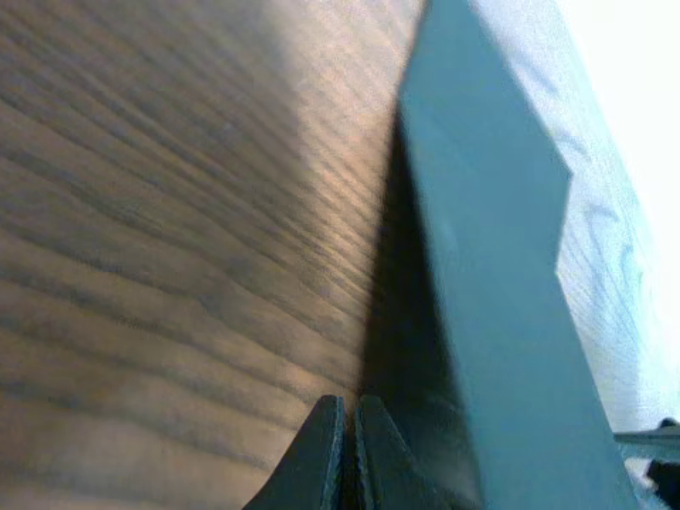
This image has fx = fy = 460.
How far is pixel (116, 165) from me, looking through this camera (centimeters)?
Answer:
It's 10.8 cm away.
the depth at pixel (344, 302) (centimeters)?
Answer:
Roughly 16.7 cm from the viewpoint.
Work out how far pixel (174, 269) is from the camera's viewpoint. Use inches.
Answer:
About 4.7 in.
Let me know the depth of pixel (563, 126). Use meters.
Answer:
0.330 m.
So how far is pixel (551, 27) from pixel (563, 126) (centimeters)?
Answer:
Roughly 6.8 cm in a straight line.
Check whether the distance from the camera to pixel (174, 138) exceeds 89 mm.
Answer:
Yes
